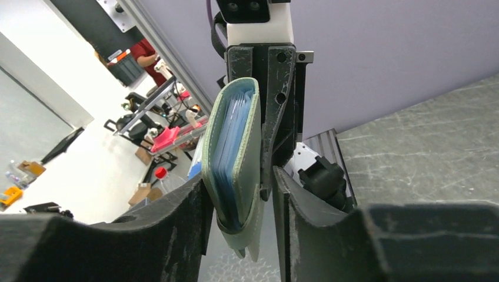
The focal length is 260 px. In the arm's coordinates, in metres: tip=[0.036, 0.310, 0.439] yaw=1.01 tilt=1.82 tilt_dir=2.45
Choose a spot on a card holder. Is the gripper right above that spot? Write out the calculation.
Card holder: pixel (233, 135)
Going straight down, the gripper lands at: (244, 171)
Offset right in the image ≈ 0.010 m (measured parallel to the ground, though from here the point appears left of the landing spot)
Offset up in the image ≈ -0.007 m (measured parallel to the ground, though from here the point appears above the landing spot)
Image right, in the arm's axes = (cos(yaw), sin(yaw)) = (cos(1.01), sin(1.01)) = (0.532, 0.847)
Image up, in the arm's axes = (-sin(yaw), cos(yaw)) = (-0.847, 0.532)
Move = offset right × image right + offset up × image up = 0.010 × (0.532, 0.847) + (-0.007) × (-0.847, 0.532) = (0.011, 0.005) m
Goal = tip + move = (0.036, 0.310) + (0.011, 0.005) = (0.047, 0.315) m
Length of the move = √(0.011² + 0.005²) = 0.012 m
Lined up (within 0.02 m)? 0.012 < 0.02, so yes
